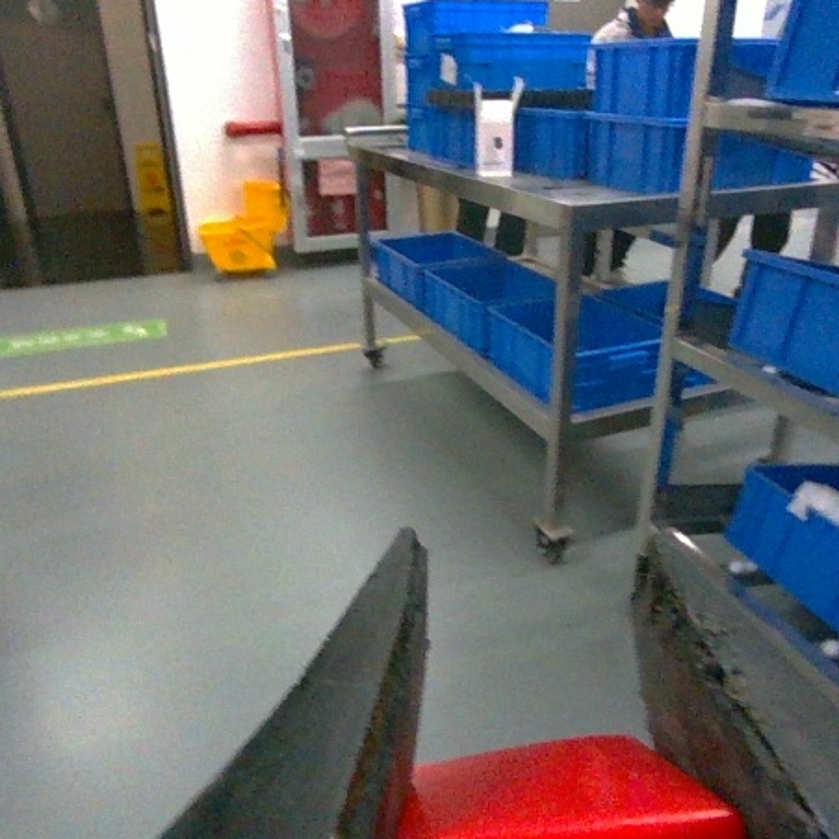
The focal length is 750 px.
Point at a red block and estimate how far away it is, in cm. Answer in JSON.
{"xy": [567, 795], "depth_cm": 7.1}
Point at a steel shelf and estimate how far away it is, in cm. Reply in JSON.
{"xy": [693, 227], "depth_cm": 131.2}
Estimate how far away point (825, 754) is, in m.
0.06
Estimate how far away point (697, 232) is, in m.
1.31
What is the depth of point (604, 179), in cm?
188.5
